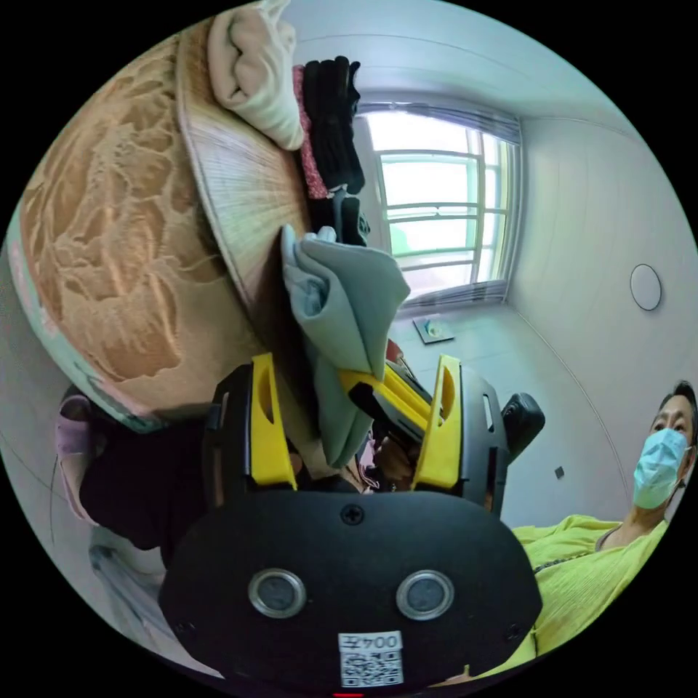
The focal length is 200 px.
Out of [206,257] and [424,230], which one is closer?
[206,257]

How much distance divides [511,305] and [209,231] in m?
4.220

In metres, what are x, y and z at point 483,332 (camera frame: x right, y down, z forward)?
(1.996, -0.356, 2.726)

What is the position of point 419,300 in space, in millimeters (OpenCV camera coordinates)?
(1075, -877, 3078)

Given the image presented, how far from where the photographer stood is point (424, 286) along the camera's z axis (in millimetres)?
3106

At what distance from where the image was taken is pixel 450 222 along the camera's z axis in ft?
7.766

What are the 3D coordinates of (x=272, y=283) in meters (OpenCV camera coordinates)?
(-0.102, -0.094, 0.247)

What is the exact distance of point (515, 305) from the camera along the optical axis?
2851mm

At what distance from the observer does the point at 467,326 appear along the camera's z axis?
9.470ft

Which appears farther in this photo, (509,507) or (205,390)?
(509,507)

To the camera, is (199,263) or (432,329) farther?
(432,329)

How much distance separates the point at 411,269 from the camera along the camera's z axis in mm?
2858

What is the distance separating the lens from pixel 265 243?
0.235m

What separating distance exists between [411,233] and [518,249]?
182.0 centimetres

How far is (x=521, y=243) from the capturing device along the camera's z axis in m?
2.229

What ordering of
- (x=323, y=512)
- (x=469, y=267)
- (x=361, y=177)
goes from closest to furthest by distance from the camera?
(x=323, y=512), (x=361, y=177), (x=469, y=267)

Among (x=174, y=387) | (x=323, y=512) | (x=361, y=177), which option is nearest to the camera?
(x=323, y=512)

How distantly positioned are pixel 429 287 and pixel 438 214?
1.173 meters

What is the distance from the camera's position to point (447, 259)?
2.803 meters

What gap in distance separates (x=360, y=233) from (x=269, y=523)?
37.08 inches

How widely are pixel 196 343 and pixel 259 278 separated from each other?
10.3 cm

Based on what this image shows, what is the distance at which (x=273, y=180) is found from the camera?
0.925 ft

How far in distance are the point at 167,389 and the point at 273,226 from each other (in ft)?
0.889
